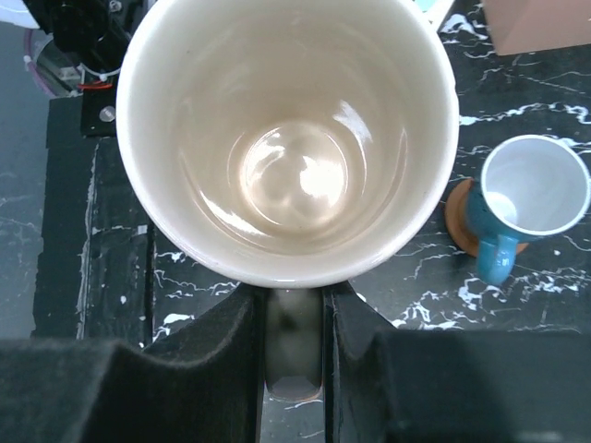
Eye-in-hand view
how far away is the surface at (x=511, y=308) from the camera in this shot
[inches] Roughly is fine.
The surface at (x=511, y=308) appears at a camera distance of 15 in.
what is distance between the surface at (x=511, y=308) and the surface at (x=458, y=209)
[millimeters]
The estimated distance from the surface at (x=458, y=209) to the surface at (x=511, y=308) is 109 mm.
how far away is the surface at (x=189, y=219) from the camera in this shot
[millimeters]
In camera coordinates, the surface at (x=189, y=219) has a depth of 116 mm.
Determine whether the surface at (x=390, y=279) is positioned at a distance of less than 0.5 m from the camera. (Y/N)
Y
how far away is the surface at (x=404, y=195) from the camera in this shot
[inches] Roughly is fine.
From the lens, the surface at (x=404, y=195) is about 5 in away.
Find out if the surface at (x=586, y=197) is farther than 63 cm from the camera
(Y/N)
N
